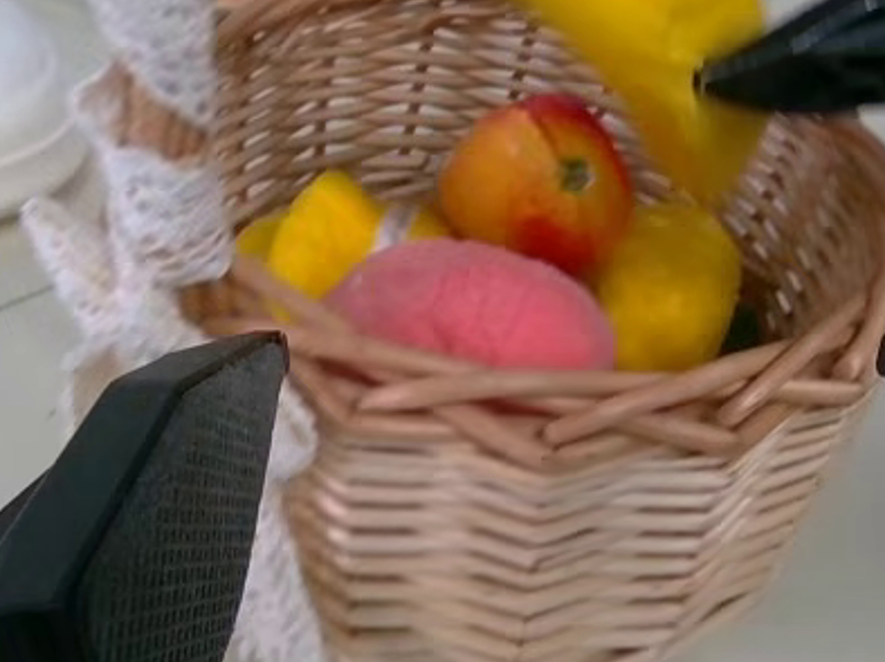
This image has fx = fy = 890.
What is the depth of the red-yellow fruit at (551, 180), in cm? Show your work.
True size ≈ 5.1 cm
Opposite edges: (458, 147), (633, 209)
Size in the image = √((633 − 458)² + (209 − 147)²) = 186 px
Depth = focal length × true size ÷ size in the image = 890 × 5.1 ÷ 186 = 24.4 cm
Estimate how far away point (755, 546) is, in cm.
20.1
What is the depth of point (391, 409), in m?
0.150
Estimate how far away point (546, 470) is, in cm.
15.4
